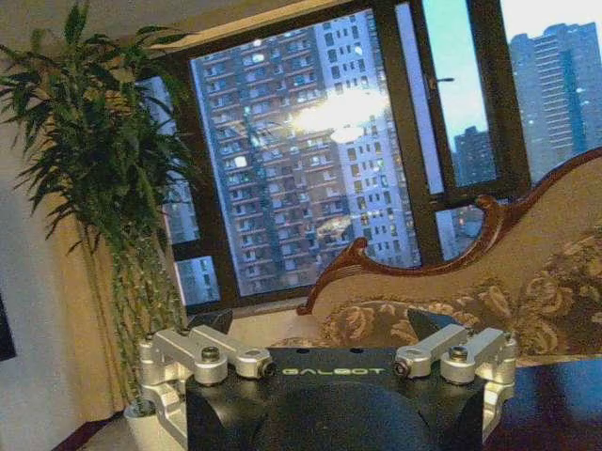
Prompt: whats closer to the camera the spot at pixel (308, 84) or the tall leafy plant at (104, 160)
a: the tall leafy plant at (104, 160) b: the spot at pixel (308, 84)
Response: a

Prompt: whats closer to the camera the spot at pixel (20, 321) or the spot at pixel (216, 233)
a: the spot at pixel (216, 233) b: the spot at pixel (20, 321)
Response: b

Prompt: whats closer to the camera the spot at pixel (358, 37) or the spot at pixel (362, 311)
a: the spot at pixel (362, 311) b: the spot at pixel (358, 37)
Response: a

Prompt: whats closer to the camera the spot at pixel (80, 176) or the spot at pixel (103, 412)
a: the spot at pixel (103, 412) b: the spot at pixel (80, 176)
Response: b

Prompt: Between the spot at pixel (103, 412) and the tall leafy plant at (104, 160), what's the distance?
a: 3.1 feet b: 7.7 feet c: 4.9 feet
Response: c

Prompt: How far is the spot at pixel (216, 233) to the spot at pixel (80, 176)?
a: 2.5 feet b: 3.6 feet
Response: b

